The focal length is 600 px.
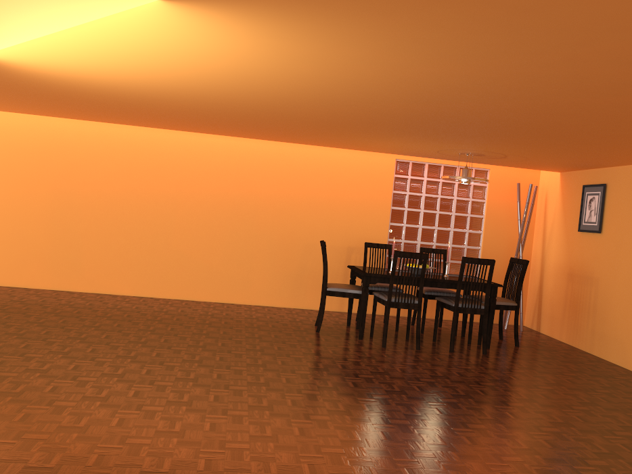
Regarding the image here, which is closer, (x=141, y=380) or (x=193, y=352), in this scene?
(x=141, y=380)

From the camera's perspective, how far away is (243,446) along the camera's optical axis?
8.58 feet

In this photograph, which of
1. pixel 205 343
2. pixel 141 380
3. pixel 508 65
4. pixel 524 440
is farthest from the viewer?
pixel 205 343

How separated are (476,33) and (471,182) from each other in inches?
144

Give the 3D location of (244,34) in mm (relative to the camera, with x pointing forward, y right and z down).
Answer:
(2357, -282, -798)

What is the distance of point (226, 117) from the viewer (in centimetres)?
466

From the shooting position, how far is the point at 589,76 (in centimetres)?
249

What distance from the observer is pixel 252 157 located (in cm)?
634

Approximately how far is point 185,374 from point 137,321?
158cm

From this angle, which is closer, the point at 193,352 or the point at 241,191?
the point at 193,352

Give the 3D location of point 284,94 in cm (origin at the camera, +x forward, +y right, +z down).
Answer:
(349, -18, -83)

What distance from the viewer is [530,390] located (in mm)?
4024

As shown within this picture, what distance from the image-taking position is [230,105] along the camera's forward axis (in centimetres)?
407

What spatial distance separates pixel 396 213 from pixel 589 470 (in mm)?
4078

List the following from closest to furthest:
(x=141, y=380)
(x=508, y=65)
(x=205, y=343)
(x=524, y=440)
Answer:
(x=508, y=65) < (x=524, y=440) < (x=141, y=380) < (x=205, y=343)

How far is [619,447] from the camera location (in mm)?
3080

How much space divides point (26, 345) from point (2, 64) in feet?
5.82

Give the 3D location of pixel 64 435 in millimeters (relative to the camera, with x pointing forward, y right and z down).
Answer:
(2551, -1068, 842)

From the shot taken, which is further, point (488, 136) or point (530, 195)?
point (530, 195)

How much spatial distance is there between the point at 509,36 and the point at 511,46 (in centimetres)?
13

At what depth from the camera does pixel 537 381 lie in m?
4.30

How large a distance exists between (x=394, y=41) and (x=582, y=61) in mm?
730

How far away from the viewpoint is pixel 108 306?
18.2 feet
